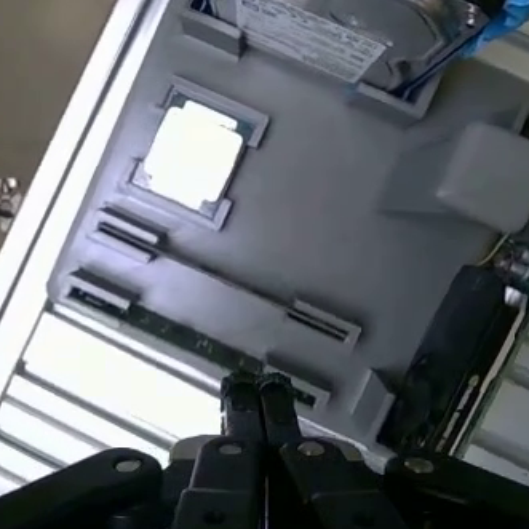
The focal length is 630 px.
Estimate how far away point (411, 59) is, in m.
0.23
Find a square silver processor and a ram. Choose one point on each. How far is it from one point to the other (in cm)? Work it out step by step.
Square silver processor: pixel (194, 149), depth ≈ 31.9 cm
Ram: pixel (176, 331), depth ≈ 32.3 cm
Difference across the image ≈ 9.3 cm
Depth difference = 32.3 − 31.9 = 0.4 cm
Distance = √(difference across the image² + depth difference²) = √(9.3² + 0.4²) = 9.3 cm
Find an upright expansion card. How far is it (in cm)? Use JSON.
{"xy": [494, 315], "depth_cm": 25.4}
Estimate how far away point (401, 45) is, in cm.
22.2
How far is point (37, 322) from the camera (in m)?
0.35
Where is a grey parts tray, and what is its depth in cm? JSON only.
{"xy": [336, 203], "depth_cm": 32.8}
